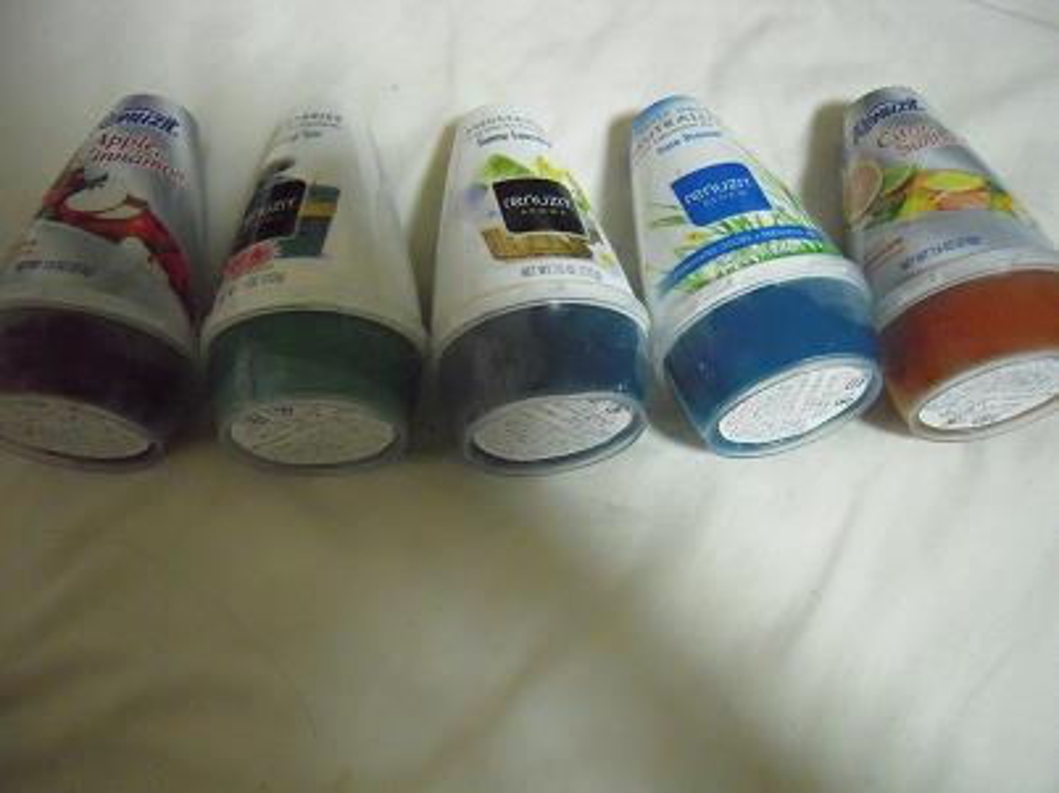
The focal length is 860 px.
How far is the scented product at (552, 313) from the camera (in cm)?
31.5
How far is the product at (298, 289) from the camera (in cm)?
31.2
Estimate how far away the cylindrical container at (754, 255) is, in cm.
31.9
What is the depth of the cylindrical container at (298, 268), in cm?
31.2
